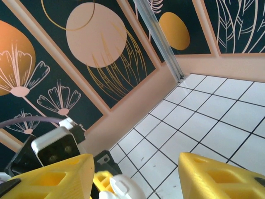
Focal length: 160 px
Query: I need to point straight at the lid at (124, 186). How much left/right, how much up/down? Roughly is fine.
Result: 1 centimetre to the left, 6 centimetres down
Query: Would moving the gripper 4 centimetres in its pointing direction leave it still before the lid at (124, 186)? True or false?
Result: false
